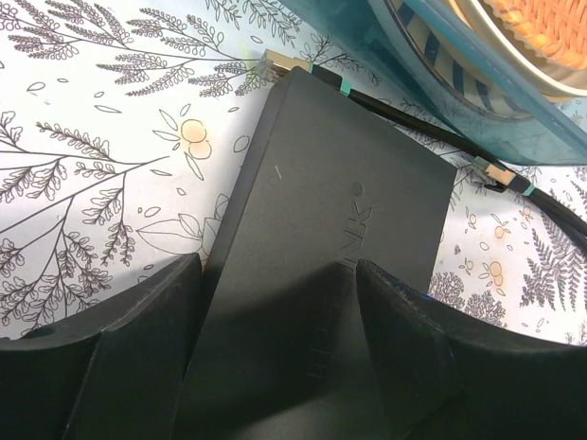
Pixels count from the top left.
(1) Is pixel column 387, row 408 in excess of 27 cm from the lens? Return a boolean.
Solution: False
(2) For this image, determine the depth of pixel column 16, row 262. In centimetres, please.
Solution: Approximately 12.4 cm.
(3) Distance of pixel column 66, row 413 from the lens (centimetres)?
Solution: Approximately 5.9 cm.
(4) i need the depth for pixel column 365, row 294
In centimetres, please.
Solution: Approximately 13.4 cm.
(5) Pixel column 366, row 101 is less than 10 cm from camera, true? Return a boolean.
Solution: False
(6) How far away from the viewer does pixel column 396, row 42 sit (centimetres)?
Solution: Approximately 16.5 cm.
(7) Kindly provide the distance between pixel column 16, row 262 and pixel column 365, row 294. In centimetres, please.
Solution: Approximately 12.3 cm.
